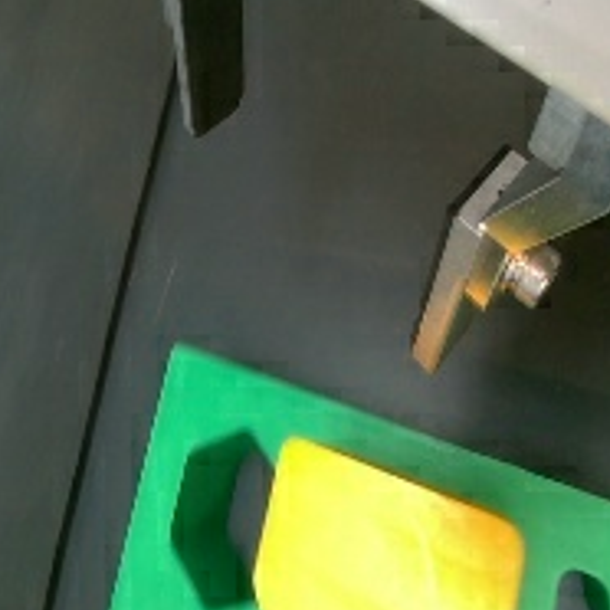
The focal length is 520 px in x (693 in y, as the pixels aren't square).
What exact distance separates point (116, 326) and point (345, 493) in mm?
199

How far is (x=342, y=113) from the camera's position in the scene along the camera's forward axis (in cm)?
27.0

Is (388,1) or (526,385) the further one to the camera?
(388,1)

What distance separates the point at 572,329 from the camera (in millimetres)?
217

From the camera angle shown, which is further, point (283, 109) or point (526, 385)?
point (283, 109)

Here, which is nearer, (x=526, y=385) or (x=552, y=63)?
(x=552, y=63)

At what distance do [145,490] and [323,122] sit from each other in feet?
0.536

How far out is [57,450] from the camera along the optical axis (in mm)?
270

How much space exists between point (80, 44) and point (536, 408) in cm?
26.9

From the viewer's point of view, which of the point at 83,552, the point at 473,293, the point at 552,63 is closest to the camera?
the point at 552,63

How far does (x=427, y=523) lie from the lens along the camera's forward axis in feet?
0.416

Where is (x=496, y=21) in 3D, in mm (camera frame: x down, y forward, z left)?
(-28, 70, -26)

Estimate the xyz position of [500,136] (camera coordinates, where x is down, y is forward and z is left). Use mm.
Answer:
(-59, 242, -90)

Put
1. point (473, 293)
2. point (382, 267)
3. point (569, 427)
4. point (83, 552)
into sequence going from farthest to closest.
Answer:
point (83, 552) → point (382, 267) → point (569, 427) → point (473, 293)

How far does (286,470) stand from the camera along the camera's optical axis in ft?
0.460

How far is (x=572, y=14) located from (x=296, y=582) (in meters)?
0.112

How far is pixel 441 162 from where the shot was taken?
0.814 feet

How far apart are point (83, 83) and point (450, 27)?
0.647 feet

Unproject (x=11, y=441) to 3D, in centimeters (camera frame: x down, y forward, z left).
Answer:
(5.3, 25.9, 15.3)

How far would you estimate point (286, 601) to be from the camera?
133 mm

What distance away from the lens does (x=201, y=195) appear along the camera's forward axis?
29.0cm

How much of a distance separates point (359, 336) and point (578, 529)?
0.365 ft

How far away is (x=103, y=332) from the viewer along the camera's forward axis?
283 mm
